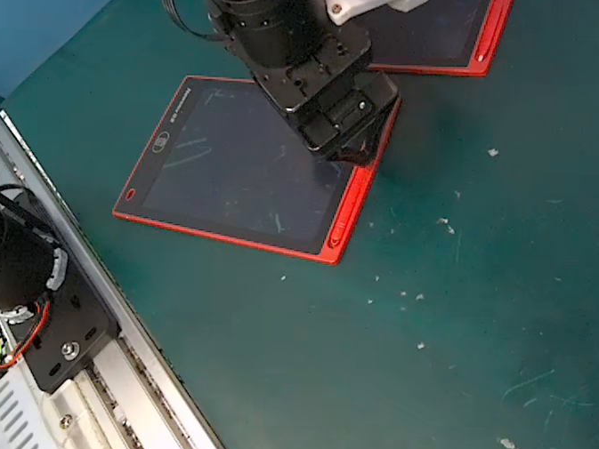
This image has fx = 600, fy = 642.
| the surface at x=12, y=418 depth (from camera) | 0.479 metres |
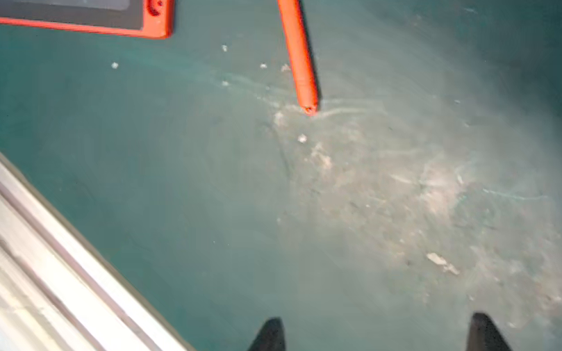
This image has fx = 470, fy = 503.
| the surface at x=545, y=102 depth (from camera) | 0.162 metres |
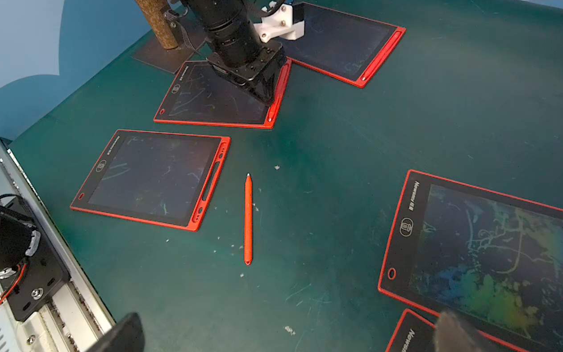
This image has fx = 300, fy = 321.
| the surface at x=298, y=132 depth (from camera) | 0.447 metres |
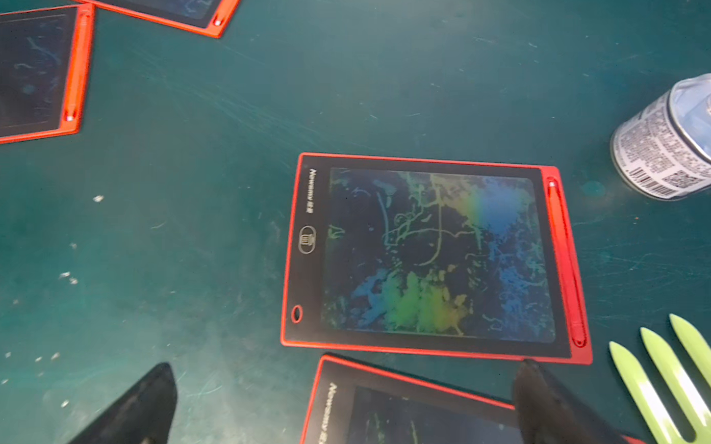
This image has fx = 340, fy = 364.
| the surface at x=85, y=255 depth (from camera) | 0.264 metres |
